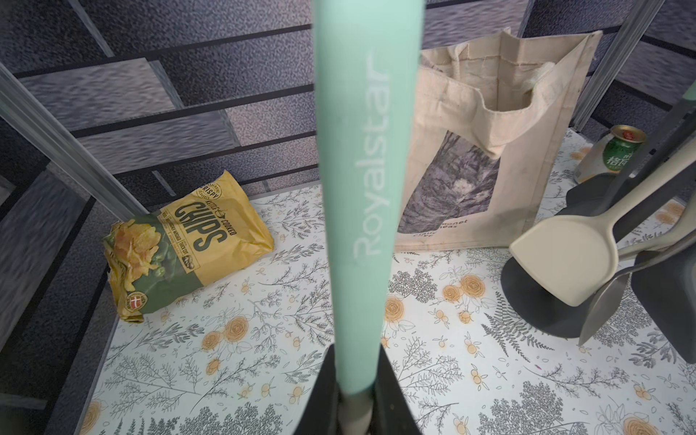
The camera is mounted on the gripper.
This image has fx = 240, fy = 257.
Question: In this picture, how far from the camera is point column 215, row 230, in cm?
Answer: The camera is 44.2 centimeters from point column 215, row 230.

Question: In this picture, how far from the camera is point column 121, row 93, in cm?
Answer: The camera is 41.2 centimeters from point column 121, row 93.

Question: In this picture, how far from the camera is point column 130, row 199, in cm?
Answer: The camera is 54.2 centimeters from point column 130, row 199.

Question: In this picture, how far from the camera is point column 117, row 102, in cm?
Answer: The camera is 41.9 centimeters from point column 117, row 102.

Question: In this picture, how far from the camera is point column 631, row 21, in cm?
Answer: The camera is 55.6 centimeters from point column 631, row 21.

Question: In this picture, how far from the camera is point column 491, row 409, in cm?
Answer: The camera is 31.9 centimeters from point column 491, row 409.

